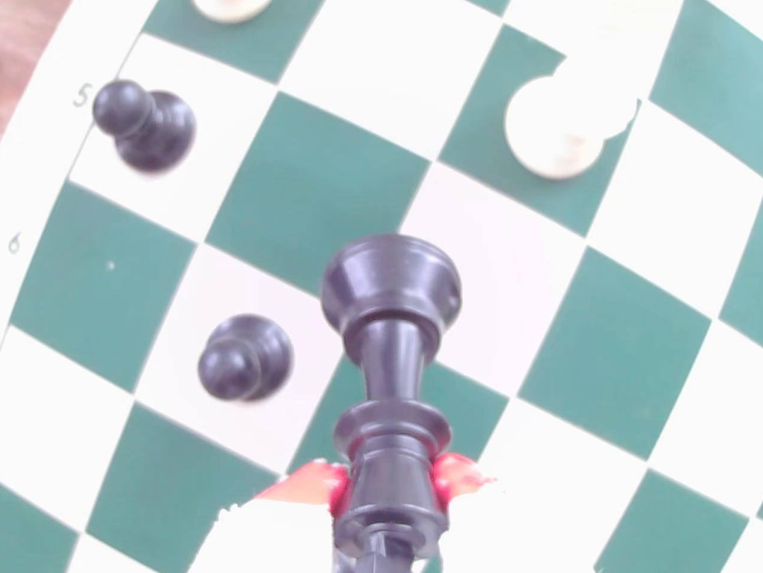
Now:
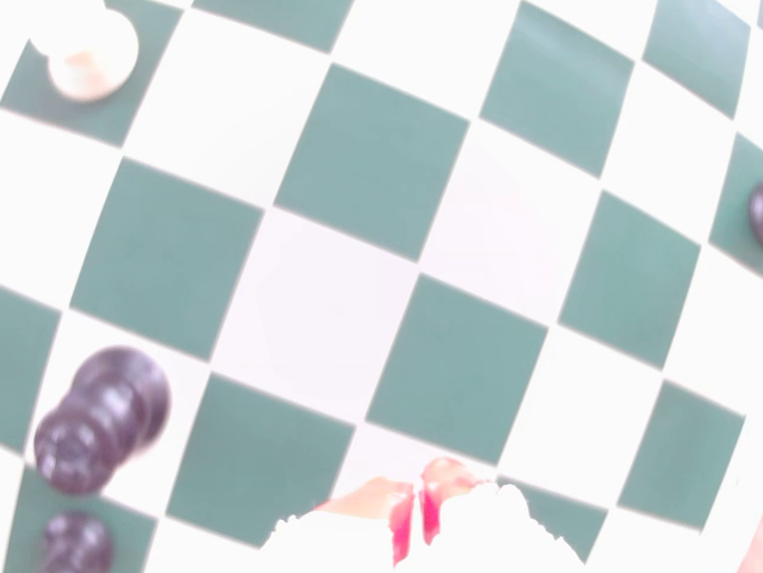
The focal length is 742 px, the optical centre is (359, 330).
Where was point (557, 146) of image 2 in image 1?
out of view
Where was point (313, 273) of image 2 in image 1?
[734, 387]
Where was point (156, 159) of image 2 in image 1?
[615, 255]
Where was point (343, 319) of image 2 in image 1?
[749, 431]
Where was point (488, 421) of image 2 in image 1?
out of view
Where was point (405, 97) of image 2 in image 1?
out of view
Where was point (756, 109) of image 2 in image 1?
out of view
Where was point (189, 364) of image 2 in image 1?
[618, 464]
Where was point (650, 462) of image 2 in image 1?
out of view
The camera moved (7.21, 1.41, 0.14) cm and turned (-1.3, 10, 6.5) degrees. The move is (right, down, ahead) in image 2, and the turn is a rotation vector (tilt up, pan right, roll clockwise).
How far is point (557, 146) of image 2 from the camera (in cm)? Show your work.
Match in image 1: out of view, so can't triangulate
Depth by eye ≈ 17.0 cm
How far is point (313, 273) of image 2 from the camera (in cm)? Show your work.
Match in image 1: (734, 387)
Lens distortion: too large to triangulate
Depth by eye ≈ 16.6 cm
